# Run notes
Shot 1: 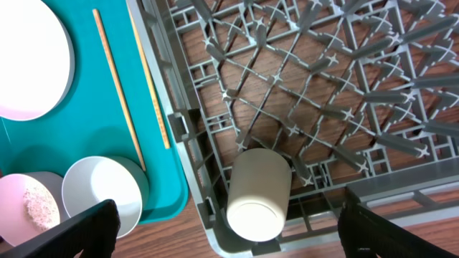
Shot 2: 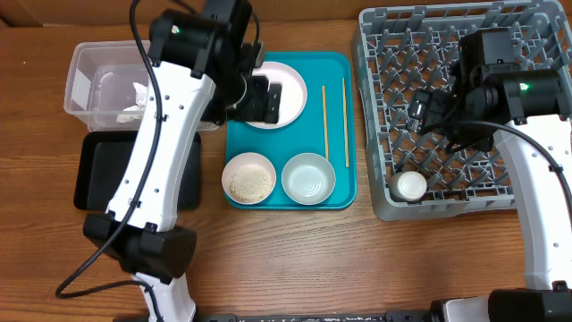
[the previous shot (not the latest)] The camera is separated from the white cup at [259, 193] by 0.217 m.
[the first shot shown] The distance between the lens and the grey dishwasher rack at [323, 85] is 0.294 m.
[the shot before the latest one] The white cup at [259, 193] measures 0.062 m across.
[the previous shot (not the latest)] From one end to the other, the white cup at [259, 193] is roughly 0.100 m.
